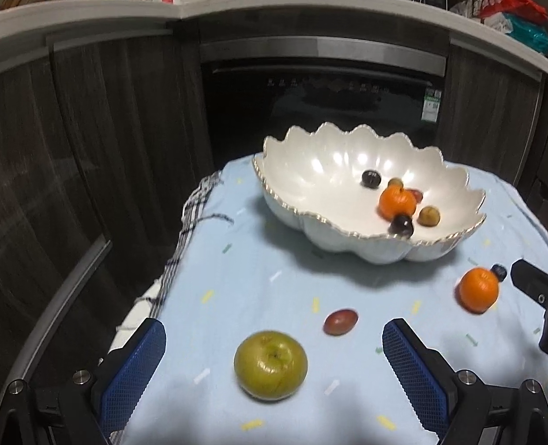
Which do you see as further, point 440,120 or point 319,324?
point 440,120

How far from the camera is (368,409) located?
0.146m

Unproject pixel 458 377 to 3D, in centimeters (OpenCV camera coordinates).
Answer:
(5.7, 4.6, 5.8)

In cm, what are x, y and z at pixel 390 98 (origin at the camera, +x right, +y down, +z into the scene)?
(27.1, -29.8, 54.6)

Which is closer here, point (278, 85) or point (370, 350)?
point (370, 350)

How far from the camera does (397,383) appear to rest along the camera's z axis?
0.522 feet

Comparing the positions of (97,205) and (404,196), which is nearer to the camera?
(404,196)

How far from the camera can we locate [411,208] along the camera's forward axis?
289 millimetres

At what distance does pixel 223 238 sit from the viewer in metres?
0.295

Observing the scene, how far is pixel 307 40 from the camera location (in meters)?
0.500

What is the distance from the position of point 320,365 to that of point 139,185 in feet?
1.525

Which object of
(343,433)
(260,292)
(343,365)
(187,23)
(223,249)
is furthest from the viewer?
(187,23)

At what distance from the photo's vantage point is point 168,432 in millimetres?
132

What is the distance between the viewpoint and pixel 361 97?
562mm

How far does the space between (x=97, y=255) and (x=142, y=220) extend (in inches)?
5.50

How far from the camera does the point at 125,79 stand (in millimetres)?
385

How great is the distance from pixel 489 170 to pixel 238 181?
0.693 metres

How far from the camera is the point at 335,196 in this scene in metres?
0.353

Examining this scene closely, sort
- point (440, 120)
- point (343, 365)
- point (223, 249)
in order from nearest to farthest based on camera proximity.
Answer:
point (343, 365) → point (223, 249) → point (440, 120)

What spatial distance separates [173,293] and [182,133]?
520mm

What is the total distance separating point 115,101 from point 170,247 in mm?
368

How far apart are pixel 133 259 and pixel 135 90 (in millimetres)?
332

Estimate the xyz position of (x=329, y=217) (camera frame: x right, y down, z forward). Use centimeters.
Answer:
(6.6, -0.7, 31.5)
